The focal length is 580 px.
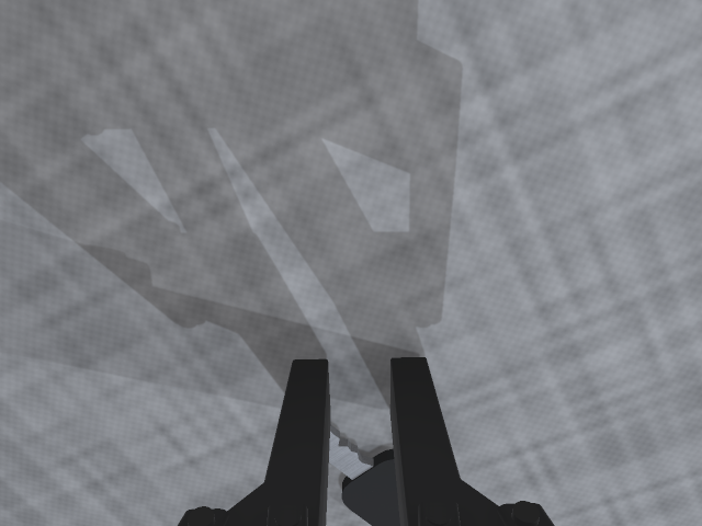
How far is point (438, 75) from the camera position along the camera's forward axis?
0.376 feet

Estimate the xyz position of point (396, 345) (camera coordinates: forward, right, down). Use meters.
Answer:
(0.145, 0.011, 0.021)

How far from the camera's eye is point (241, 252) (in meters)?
0.134

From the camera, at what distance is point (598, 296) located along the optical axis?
0.451 ft

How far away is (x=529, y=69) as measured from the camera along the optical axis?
0.114 metres

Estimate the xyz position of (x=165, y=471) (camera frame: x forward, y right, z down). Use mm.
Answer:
(167, -54, 60)

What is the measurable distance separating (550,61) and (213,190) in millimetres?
74

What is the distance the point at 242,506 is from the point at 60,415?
0.079 metres

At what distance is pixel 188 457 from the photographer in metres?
0.165

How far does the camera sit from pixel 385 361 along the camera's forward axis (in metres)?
0.147

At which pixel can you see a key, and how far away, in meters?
[366,481], 0.163 meters

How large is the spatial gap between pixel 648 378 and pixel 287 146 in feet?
0.355

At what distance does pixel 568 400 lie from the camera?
153mm

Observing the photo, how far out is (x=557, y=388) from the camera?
0.151 meters
